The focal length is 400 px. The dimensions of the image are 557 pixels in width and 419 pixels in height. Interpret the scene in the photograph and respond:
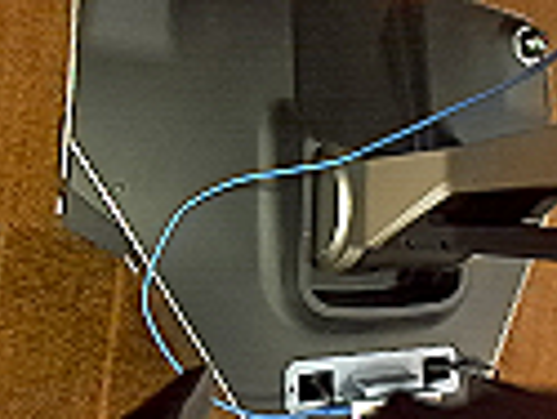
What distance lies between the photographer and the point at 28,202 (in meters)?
0.610

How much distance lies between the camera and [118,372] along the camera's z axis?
0.651 m

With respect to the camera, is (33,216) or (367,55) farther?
(33,216)

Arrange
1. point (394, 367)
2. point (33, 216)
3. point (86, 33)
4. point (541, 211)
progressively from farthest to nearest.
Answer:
point (33, 216) > point (394, 367) > point (86, 33) > point (541, 211)

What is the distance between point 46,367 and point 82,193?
40.5cm

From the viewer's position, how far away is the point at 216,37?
0.418 m

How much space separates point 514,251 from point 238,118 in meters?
0.272

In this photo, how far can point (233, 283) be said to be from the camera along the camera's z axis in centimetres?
38.6

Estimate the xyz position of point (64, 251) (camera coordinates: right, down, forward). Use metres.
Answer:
(-0.336, 0.067, 0.627)

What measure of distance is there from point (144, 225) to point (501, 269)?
17.25 inches

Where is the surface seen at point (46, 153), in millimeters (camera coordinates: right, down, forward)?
(-360, -87, 618)

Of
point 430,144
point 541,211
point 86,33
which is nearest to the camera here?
point 541,211

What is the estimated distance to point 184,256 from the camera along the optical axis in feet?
1.232

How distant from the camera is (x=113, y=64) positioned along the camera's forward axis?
380 millimetres

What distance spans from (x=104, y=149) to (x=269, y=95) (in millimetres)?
174

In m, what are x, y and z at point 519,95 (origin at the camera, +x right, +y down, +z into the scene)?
(0.331, -0.157, 0.568)

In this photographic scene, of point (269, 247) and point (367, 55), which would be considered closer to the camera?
point (269, 247)

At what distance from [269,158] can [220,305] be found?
153 mm

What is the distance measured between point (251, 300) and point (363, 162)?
167 mm

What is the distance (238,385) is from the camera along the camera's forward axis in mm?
379

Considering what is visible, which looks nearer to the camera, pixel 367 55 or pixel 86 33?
pixel 86 33

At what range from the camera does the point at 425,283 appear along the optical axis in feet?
1.595

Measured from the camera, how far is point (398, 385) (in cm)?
42.0
